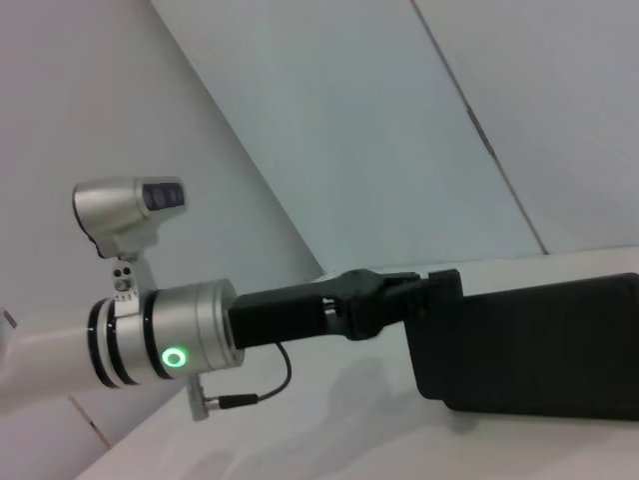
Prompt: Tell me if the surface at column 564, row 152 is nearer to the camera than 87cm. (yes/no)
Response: yes

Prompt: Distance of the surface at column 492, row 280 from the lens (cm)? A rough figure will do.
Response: 60cm or so.

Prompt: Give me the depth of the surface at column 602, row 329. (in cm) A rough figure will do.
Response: I'd say 34cm.

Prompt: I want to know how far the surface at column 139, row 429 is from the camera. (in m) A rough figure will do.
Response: That's 0.75m.

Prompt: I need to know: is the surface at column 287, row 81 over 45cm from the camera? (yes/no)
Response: yes

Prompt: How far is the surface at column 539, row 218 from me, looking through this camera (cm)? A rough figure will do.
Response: Close to 56cm.

